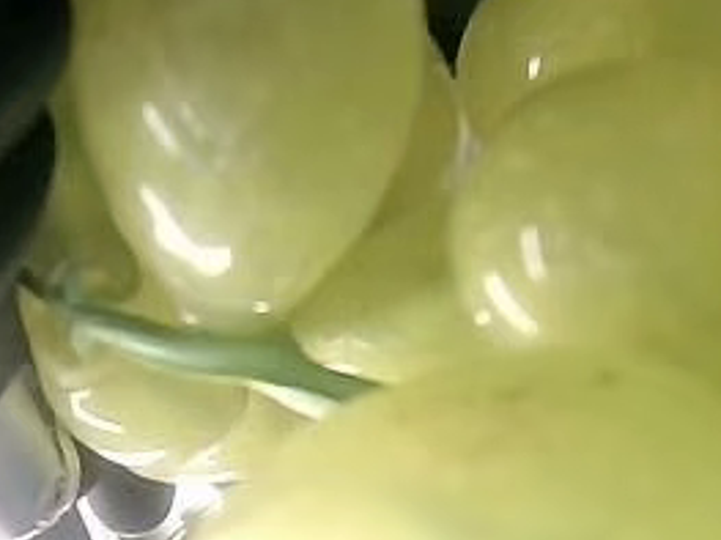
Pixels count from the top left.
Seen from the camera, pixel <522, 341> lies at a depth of 7.2 cm.
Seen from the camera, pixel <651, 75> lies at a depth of 7.4 cm.
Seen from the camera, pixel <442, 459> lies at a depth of 6.5 cm.
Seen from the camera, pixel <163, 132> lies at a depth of 6.9 cm.
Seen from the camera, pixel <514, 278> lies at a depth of 7.2 cm.
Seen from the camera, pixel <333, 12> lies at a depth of 7.2 cm.
